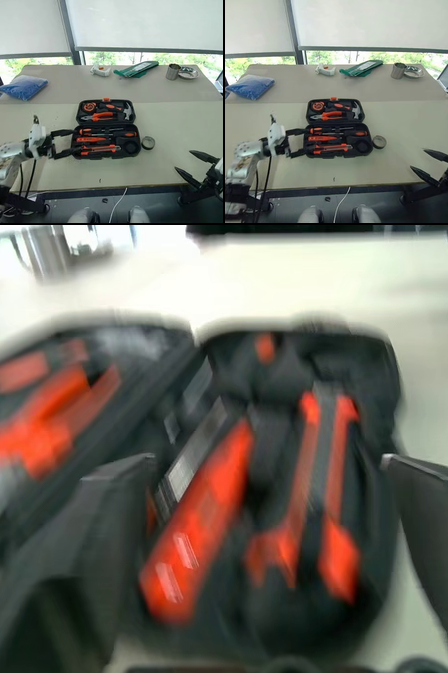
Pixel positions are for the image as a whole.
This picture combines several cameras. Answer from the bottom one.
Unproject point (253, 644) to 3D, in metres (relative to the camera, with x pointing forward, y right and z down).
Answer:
(0.118, 0.009, 0.060)

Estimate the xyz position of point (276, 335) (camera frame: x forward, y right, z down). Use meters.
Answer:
(0.295, 0.040, -0.087)

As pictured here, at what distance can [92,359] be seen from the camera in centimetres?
28.5

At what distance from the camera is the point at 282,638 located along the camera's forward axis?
0.12m

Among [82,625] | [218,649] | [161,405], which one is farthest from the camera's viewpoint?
[161,405]

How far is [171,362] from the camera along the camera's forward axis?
0.26 metres

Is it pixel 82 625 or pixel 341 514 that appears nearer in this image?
pixel 82 625

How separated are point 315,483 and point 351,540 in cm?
3.4

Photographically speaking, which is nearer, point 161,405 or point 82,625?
point 82,625

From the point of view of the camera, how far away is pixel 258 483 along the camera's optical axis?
0.18m

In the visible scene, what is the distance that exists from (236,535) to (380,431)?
3.57 inches

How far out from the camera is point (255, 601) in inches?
5.15

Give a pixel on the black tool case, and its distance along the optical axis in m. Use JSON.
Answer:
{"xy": [219, 504], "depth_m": 0.164}

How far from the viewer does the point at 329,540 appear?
147 millimetres

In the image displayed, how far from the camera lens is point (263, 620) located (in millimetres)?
126

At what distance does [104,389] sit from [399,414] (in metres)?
0.19

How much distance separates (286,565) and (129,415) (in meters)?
0.12

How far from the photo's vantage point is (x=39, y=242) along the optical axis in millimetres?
587
